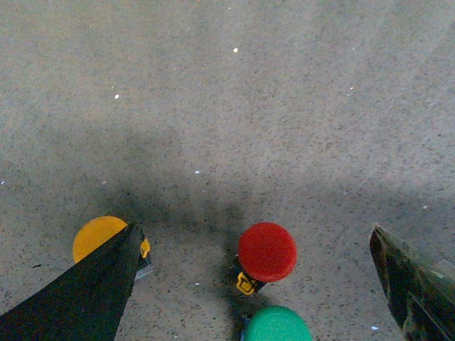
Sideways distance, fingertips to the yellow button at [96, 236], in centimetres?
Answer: 9 to the left
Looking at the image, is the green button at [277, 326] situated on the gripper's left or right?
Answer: right
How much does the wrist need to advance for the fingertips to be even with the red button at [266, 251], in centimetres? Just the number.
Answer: 5
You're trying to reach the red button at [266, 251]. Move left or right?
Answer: right
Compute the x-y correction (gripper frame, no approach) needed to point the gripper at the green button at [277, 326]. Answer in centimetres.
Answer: 2 to the right / 8 down
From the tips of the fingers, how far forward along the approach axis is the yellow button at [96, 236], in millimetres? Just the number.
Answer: 60
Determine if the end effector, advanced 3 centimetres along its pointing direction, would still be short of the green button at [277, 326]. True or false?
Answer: False
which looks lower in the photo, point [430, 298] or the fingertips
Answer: Point [430, 298]
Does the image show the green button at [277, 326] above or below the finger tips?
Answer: Below
